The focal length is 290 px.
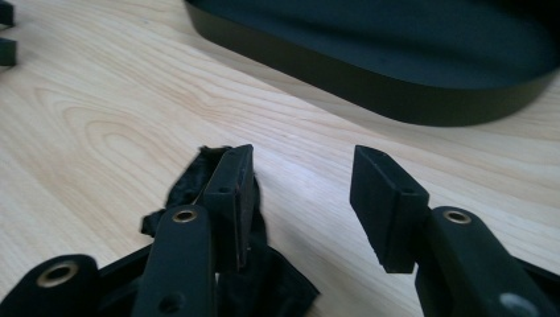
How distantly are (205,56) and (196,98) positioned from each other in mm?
46

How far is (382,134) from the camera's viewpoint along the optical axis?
0.547 feet

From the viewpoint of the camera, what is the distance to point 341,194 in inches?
5.87

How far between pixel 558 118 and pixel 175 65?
0.252m

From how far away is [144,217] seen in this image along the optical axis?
0.154 metres

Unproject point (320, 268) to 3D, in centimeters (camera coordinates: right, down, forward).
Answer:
(1.9, 5.0, 13.1)

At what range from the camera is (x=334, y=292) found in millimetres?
124

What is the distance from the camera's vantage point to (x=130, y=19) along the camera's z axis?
0.276 m

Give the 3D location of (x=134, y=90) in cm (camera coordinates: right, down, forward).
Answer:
(-10.9, -5.1, 21.5)

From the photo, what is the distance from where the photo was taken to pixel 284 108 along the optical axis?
187 millimetres

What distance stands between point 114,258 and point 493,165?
20.0cm

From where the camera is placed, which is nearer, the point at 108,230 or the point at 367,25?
the point at 108,230

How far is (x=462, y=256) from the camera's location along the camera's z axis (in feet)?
0.183

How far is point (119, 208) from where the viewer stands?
0.527ft

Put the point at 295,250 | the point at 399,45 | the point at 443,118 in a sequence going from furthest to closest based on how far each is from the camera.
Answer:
1. the point at 399,45
2. the point at 443,118
3. the point at 295,250

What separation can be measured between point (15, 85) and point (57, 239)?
0.168 meters

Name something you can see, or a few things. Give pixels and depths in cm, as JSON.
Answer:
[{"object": "fabric", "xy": [192, 180], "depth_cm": 16.2}]

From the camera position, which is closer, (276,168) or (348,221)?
(348,221)
